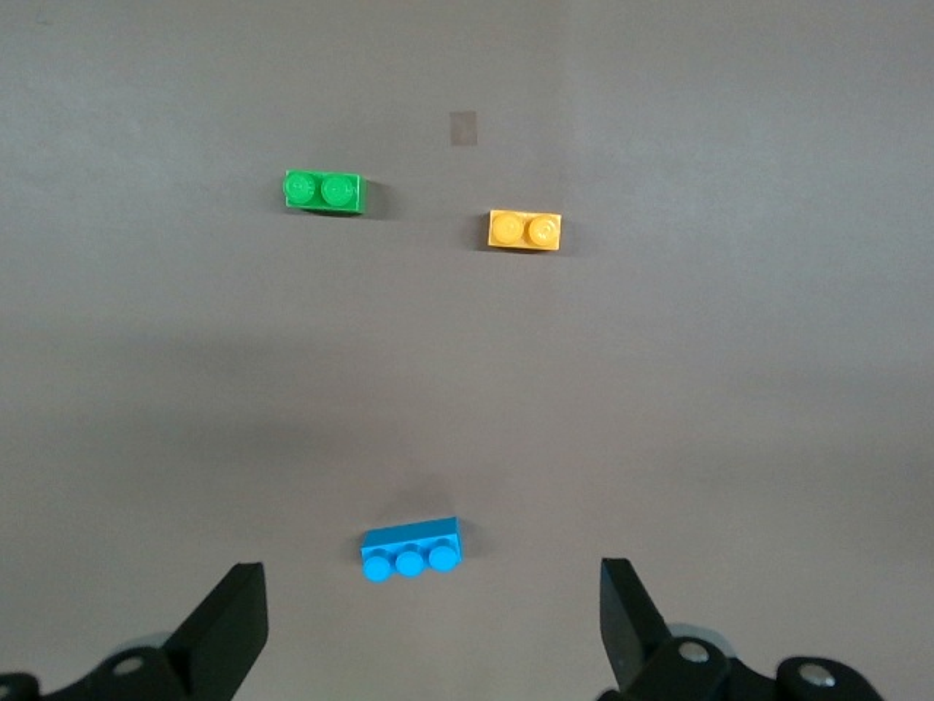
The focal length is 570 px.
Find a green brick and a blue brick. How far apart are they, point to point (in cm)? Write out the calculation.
Green brick: at (339, 193), depth ≈ 47.7 cm
Blue brick: at (406, 548), depth ≈ 55.0 cm
Offset in the image plane ≈ 32.8 cm
Depth offset = 55.0 - 47.7 = 7.3 cm
Total distance = sqrt(offset in the image plane^2 + depth offset^2) = sqrt(32.8^2 + 7.3^2) = 33.6 cm
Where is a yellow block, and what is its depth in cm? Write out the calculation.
Pixel: (514, 230)
Opposite edges: (489, 227), (559, 232)
Span in the image = sqrt((559 - 489)^2 + (232 - 227)^2) = 70 px
True span ≈ 6.0 cm
Depth = focal length * true span / span in the image = 570 * 6.0 / 70 = 48.9 cm
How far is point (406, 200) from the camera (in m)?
0.525
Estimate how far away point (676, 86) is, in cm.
51.1
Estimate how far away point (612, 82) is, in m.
0.510
